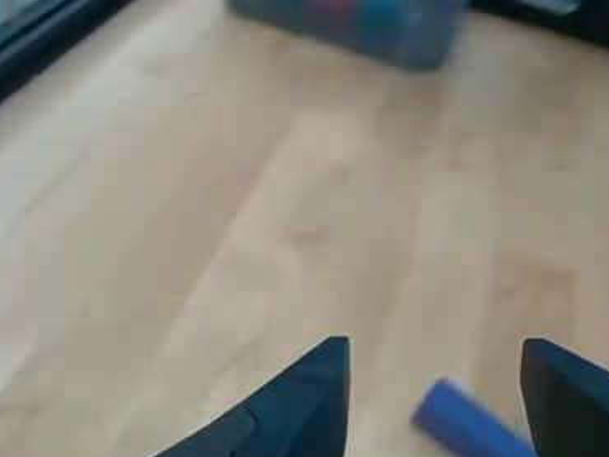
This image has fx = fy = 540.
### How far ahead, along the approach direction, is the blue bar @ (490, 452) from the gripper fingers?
3.1 inches

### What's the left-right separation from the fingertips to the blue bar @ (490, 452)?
right by 1.2 inches

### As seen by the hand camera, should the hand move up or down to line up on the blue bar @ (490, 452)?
down

